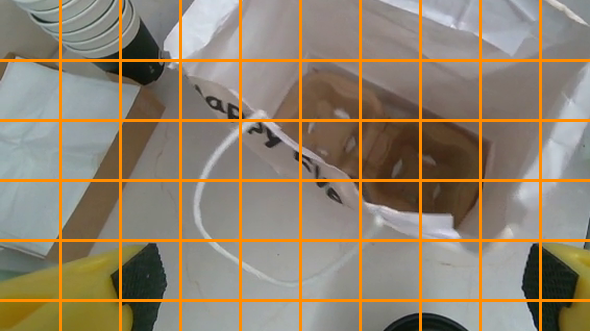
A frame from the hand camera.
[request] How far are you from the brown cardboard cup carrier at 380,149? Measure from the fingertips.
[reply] 0.31 meters
